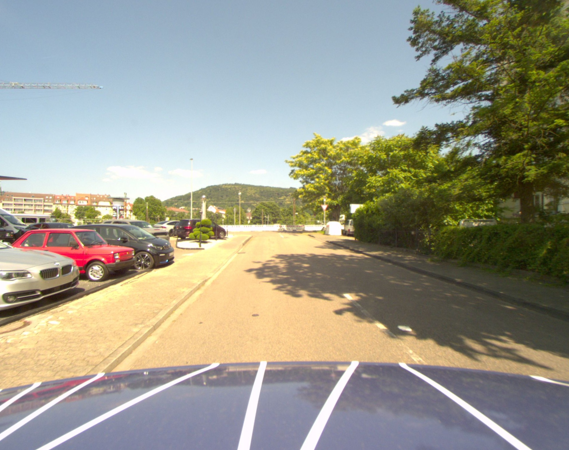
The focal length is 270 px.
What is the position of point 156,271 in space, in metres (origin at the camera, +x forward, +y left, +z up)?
(9.48, 4.70, -1.69)

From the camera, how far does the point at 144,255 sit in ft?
29.8

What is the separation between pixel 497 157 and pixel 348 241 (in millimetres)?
12094

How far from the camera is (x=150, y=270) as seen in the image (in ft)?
29.5

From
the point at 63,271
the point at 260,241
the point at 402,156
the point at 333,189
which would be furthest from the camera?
the point at 333,189

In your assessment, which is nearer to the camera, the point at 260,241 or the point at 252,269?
the point at 252,269

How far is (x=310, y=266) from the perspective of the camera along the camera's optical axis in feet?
33.3

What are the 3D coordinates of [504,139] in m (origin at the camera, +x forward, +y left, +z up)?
(10.45, -7.85, 3.06)

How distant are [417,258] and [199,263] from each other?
31.6ft

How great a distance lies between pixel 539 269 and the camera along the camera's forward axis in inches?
288

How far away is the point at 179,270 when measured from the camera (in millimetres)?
9616

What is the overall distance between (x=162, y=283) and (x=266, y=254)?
7038 millimetres

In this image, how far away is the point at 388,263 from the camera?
443 inches

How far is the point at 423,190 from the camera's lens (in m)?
12.1

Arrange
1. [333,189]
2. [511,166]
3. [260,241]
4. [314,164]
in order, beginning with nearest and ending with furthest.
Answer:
[511,166]
[260,241]
[314,164]
[333,189]

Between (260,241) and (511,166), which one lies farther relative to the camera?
(260,241)

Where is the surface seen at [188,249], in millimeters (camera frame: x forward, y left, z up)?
(15837, 5836, -1470)

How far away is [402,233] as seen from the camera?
15.3m

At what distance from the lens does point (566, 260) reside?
21.5 ft

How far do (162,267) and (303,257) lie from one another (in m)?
6.41

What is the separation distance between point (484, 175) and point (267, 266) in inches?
308

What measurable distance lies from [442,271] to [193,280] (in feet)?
26.5

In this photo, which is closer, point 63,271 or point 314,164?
point 63,271
